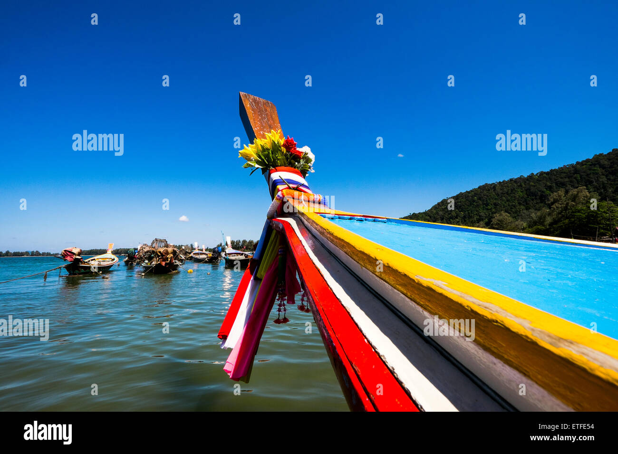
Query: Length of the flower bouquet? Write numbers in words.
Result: One foot
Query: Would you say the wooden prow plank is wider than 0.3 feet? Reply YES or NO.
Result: YES
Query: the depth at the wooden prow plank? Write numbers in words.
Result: Five feet
